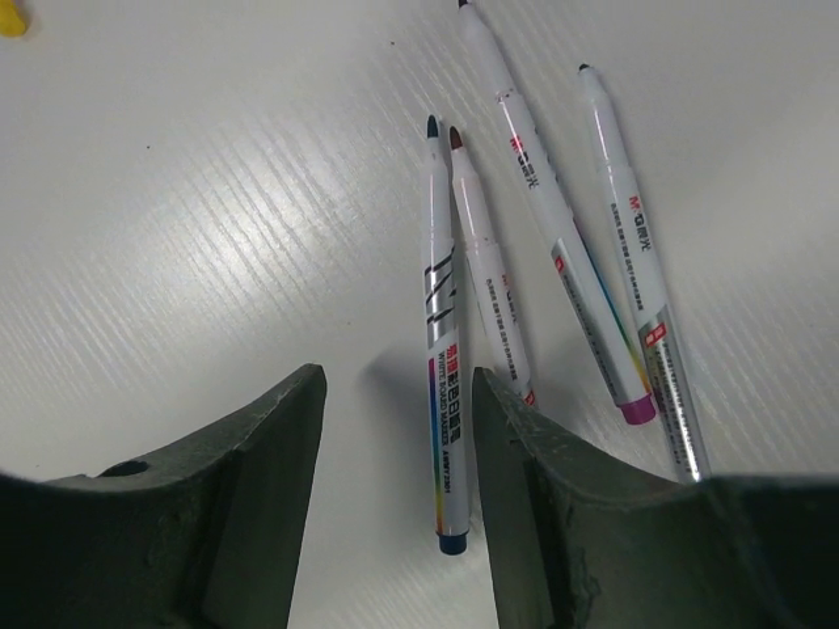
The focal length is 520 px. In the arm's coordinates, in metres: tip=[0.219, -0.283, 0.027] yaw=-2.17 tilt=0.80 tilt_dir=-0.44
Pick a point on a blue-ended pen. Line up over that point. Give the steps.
Blue-ended pen: at (442, 381)
Where the gripper would land: (427, 376)
Error right in the image: about 0.006 m
Error up in the image: about -0.001 m
Image right, in the arm's axes = (cos(yaw), sin(yaw)) = (cos(-2.17), sin(-2.17)) = (-0.564, -0.826)
Image up, in the arm's axes = (-sin(yaw), cos(yaw)) = (0.826, -0.564)
Move = error right * image right + error up * image up = 0.006 * (-0.564, -0.826) + (-0.001) * (0.826, -0.564) = (-0.004, -0.004) m
New position = tip + move = (0.219, -0.283) + (-0.004, -0.004) = (0.215, -0.287) m
Distance to move = sqrt((-0.004)^2 + (-0.004)^2) = 0.006 m
Lined up already (within 0.02 m)? 0.006 < 0.02, so yes
